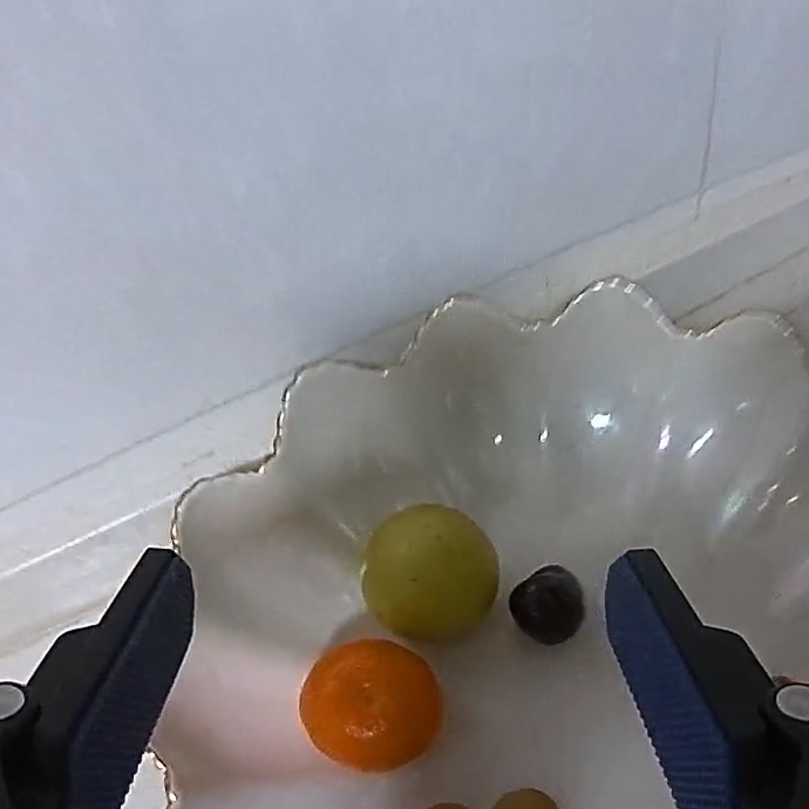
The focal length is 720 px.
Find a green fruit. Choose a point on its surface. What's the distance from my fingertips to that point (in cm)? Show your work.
Where the fingertips would meet: at (398, 560), depth ~ 13.1 cm
Green fruit: at (429, 569), depth ~ 23.1 cm
Ahead = object depth - fingertip depth = 23.1 - 13.1 = 10.0 cm
Right of the fingertips ~ 1.0 cm
Down from the fingertips ~ 3.0 cm
Straight-line distance = sqrt(ahead**2 + right**2 + down**2) = sqrt(10.0**2 + 1.0**2 + 3.0**2) = 10.5 cm
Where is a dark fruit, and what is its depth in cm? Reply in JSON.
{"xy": [546, 605], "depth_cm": 23.3}
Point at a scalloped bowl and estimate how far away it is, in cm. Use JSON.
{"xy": [598, 430], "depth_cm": 27.9}
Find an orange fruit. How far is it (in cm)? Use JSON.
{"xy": [371, 706], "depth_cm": 20.6}
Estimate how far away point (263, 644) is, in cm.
23.3
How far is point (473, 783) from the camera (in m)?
0.213
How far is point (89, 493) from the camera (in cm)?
26.1
